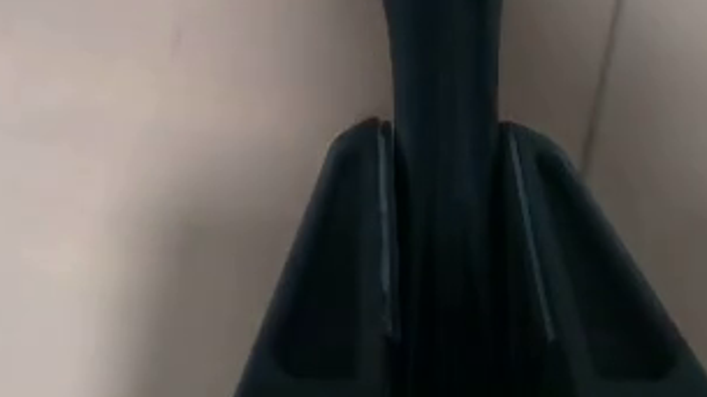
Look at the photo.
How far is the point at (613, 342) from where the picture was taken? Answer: 0.090m
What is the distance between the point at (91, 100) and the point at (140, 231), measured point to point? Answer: 0.033m
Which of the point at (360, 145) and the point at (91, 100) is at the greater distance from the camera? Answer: the point at (91, 100)
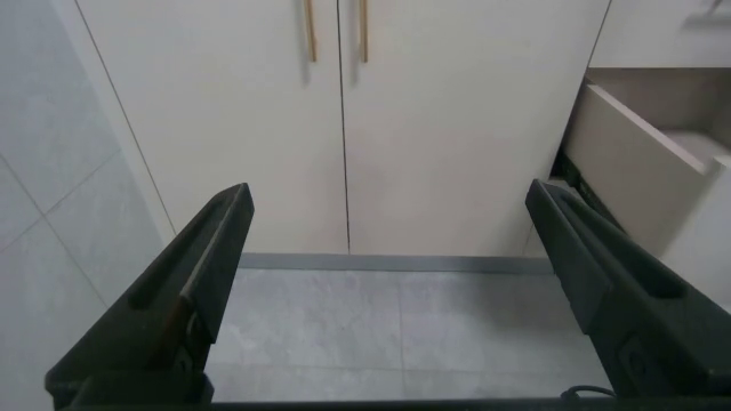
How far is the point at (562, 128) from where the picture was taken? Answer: 0.681m
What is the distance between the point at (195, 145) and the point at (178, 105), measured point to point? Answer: 0.080m
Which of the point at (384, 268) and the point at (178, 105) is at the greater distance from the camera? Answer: the point at (384, 268)
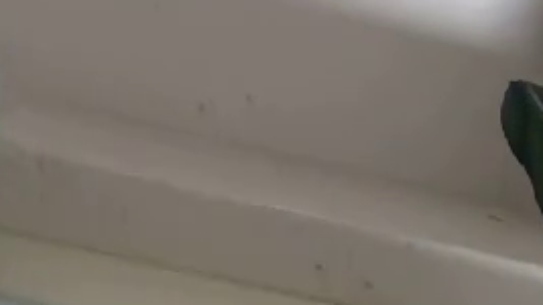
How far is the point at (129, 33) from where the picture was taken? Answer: 0.265m
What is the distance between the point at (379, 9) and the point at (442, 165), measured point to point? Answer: 0.073m
